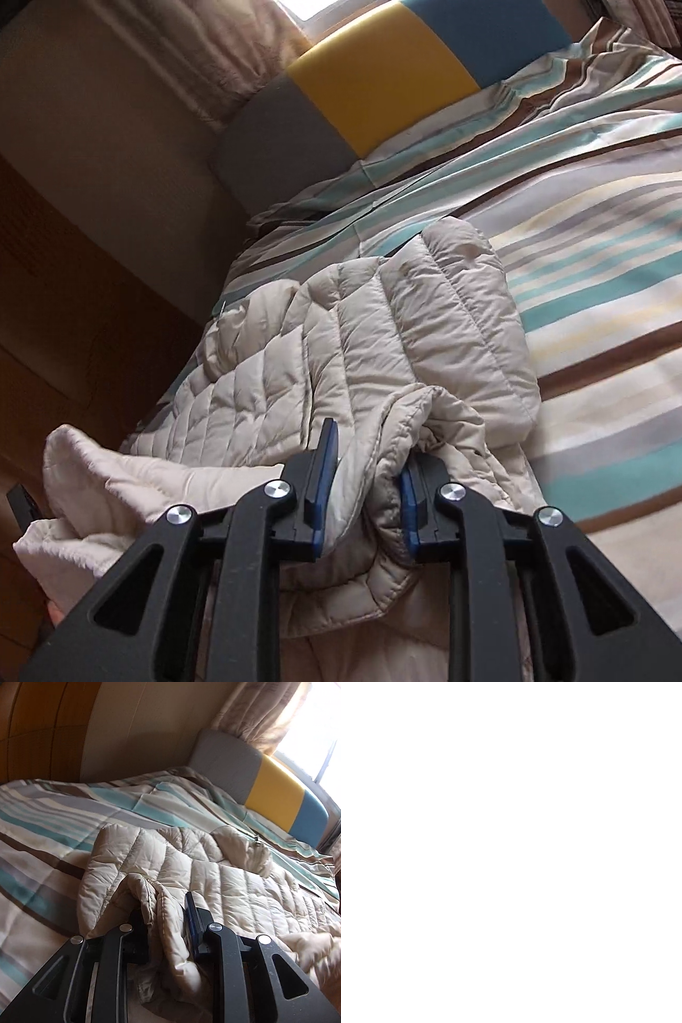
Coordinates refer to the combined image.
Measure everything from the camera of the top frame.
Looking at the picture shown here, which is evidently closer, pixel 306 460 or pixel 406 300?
pixel 306 460

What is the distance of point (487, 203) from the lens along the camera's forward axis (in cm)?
27.3

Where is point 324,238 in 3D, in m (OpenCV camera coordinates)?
(-0.030, -0.181, 0.553)

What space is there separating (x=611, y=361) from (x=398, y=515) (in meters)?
0.147

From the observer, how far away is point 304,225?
29.89 inches

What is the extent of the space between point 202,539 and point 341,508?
0.040 meters

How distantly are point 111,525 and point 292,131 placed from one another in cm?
92.7

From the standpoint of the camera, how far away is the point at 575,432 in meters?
0.130

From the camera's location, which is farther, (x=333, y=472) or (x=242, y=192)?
(x=242, y=192)

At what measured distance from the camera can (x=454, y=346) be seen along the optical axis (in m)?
0.153

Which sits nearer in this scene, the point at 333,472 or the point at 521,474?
the point at 333,472

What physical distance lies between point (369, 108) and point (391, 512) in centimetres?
88.4

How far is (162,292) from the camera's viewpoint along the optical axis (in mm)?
1638

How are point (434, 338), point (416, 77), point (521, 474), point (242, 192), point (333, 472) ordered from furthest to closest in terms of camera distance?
point (242, 192) > point (416, 77) > point (434, 338) > point (521, 474) > point (333, 472)

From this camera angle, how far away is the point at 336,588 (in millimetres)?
85

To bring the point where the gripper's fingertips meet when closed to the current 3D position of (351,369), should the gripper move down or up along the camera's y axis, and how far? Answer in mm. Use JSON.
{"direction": "up", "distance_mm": 25}

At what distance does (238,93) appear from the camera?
2.499 feet

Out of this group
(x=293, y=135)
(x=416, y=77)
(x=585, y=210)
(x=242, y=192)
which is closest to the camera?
(x=585, y=210)

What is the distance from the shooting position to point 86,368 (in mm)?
1123

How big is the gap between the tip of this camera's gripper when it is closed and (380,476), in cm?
3.9

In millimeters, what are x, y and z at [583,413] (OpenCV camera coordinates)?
(127, 37, 131)

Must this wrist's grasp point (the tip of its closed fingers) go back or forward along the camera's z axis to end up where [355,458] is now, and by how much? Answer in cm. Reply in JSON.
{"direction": "back", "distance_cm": 3.4}

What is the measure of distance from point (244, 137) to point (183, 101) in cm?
34.9

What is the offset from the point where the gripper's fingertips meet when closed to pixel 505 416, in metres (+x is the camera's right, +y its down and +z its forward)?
(0.063, -0.007, 0.001)

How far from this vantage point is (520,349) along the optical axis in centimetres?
14.1

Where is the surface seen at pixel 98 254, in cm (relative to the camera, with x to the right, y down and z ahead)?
(-130.9, -47.1, 133.5)

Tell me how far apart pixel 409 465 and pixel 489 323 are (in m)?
0.094
